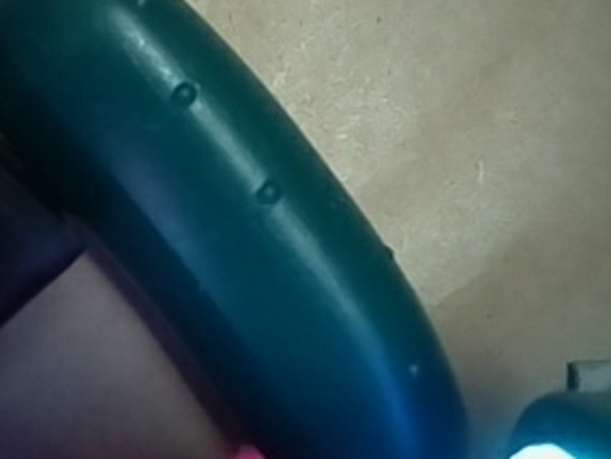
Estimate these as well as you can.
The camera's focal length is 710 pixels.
**How far apart, point to point, are the surface at (567,234) and the surface at (534,9), in millimeters? Format: JSON**
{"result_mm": 39}

**How far apart, point to point, are the surface at (110,86) and the surface at (530,136), in millimeters? Format: JSON**
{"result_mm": 72}

**is the surface at (530,136) closer than 60 mm to the camera
Format: JSON**
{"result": false}

